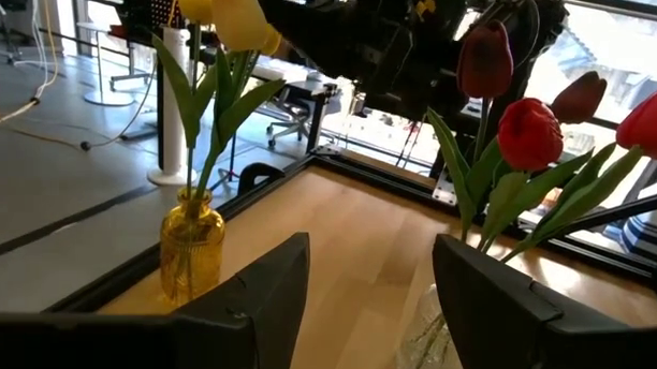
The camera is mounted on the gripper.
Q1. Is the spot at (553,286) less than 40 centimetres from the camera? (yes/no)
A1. No.

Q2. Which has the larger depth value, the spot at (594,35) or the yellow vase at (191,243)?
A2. The spot at (594,35).

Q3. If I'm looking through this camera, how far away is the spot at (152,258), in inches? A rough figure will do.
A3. Approx. 17 inches.

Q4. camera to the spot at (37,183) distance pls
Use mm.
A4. Approx. 2028 millimetres.

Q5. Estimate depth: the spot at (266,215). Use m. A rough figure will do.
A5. Approx. 0.58 metres.

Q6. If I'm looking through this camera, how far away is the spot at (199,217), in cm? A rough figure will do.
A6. Approx. 36 centimetres.

